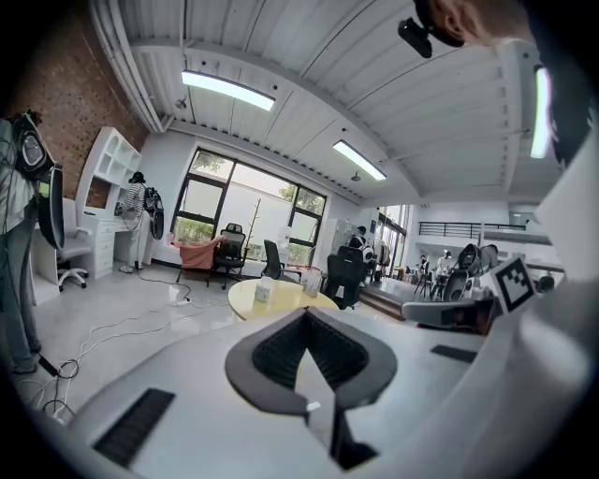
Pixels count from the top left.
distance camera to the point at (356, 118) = 1.5 metres.
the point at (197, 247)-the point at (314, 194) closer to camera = The point at (197, 247).
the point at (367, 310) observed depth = 2.5 metres.
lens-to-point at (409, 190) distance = 2.9 metres.
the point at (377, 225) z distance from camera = 4.9 metres.
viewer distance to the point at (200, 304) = 1.5 metres.
